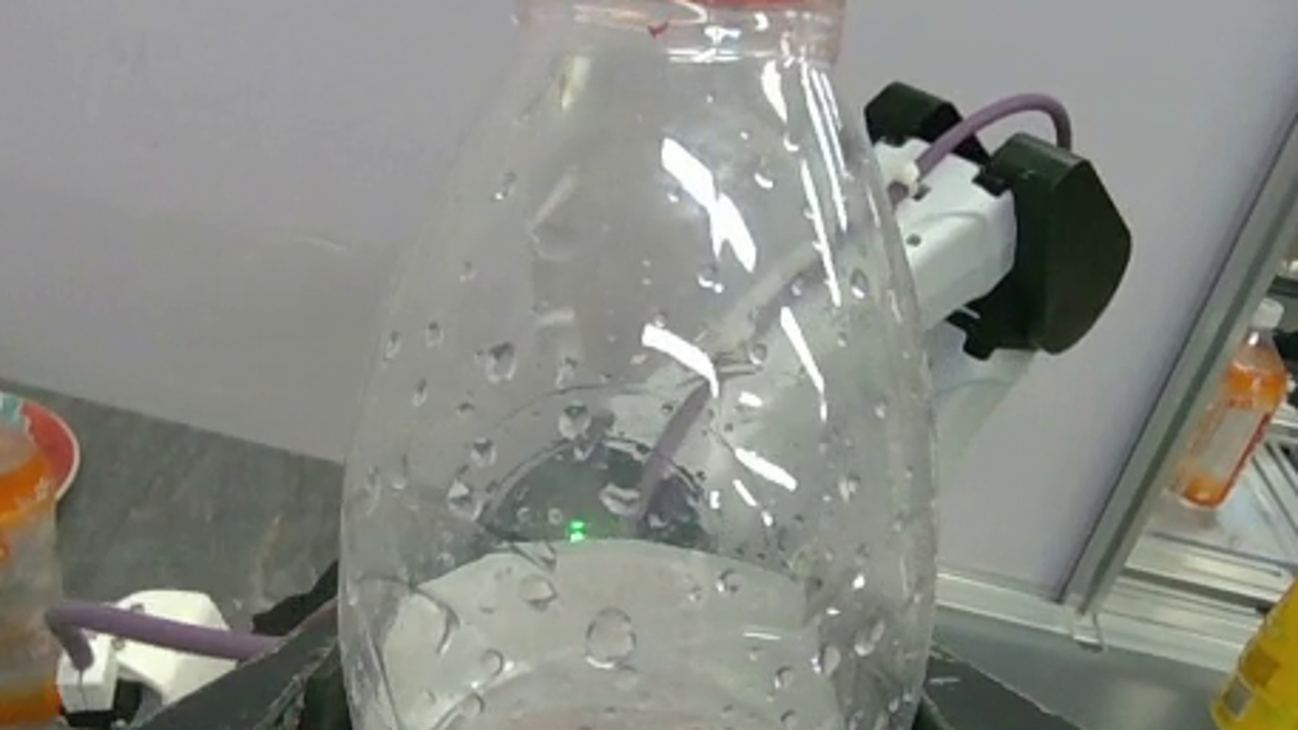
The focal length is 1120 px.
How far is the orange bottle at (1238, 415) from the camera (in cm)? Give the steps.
Actual size ~ 17.0 cm
Opposite edges: (1193, 505), (1274, 345)
Size in the image = sqrt((1274 - 1193)**2 + (505 - 345)**2) = 179 px
Distance = focal length * actual size / size in the image = 1120 * 17.0 / 179 = 106.4 cm
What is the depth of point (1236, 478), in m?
1.052
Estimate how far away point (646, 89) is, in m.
0.082
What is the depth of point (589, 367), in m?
0.082
